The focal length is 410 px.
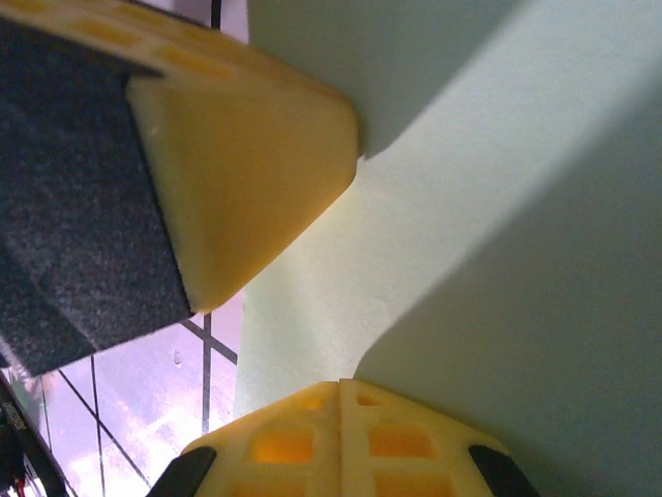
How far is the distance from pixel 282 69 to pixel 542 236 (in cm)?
5.2

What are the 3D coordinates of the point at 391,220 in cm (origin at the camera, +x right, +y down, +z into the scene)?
(1.2, -0.6, 7.8)

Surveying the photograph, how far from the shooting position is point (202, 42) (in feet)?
0.227

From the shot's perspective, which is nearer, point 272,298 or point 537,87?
point 537,87

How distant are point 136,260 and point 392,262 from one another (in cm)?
4.5

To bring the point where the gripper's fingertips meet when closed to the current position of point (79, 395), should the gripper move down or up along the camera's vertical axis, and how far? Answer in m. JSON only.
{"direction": "down", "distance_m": 0.049}

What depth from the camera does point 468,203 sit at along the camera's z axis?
68mm

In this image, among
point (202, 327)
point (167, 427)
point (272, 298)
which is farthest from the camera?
point (167, 427)

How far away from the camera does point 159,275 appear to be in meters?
0.058

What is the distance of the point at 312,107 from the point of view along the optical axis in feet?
0.206

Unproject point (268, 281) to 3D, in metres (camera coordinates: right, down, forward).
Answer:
(-0.016, 0.007, 0.105)

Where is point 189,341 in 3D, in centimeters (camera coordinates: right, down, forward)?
(-4.8, 3.0, 13.8)

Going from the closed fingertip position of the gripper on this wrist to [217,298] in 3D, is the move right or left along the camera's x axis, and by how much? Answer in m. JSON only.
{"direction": "left", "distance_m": 0.019}

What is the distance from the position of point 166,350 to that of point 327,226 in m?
0.096

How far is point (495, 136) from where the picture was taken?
6.3 cm

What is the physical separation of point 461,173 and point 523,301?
2.3cm

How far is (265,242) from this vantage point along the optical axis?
0.065 meters

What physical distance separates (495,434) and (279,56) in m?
0.087

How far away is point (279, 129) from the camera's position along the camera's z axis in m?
0.059

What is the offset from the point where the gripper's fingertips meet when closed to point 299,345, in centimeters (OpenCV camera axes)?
(-1.0, -1.1, 0.9)

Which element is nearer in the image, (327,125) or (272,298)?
(327,125)

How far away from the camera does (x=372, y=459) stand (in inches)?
2.39

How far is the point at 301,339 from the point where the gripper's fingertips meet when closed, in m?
0.018

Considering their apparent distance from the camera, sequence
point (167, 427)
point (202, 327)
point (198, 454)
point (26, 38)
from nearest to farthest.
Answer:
1. point (26, 38)
2. point (198, 454)
3. point (202, 327)
4. point (167, 427)

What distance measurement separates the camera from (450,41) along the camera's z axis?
0.212 feet

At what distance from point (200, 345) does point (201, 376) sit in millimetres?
12

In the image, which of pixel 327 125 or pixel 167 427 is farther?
pixel 167 427
